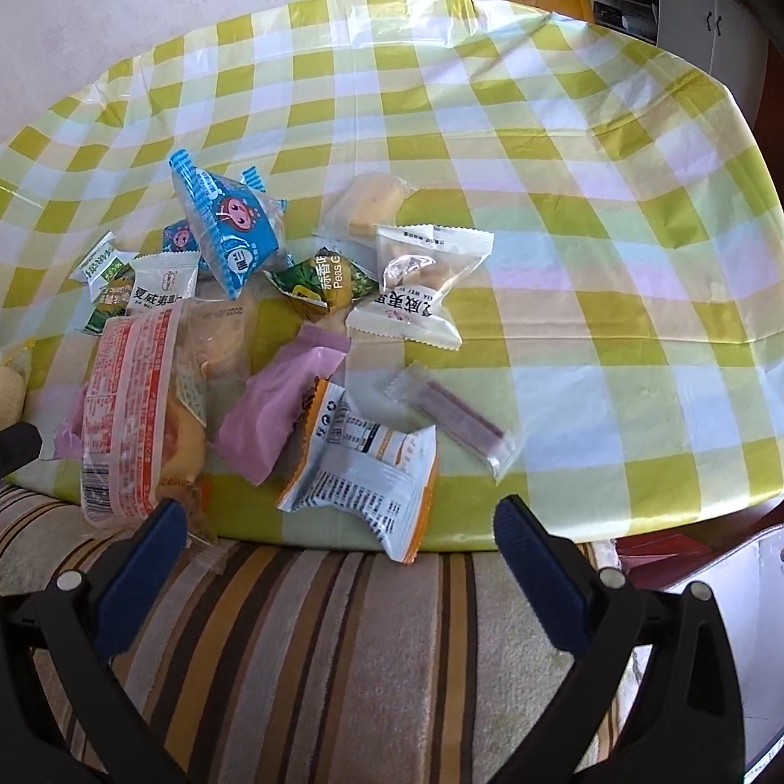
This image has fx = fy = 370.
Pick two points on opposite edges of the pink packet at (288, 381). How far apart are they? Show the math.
True size: about 8.2 cm
Endpoints: (232, 468), (322, 329)
Size in the image = sqrt((322 - 232)^2 + (468 - 329)^2) = 166 px
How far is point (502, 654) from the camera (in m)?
0.10
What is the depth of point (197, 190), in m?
0.15
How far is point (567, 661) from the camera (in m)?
0.09
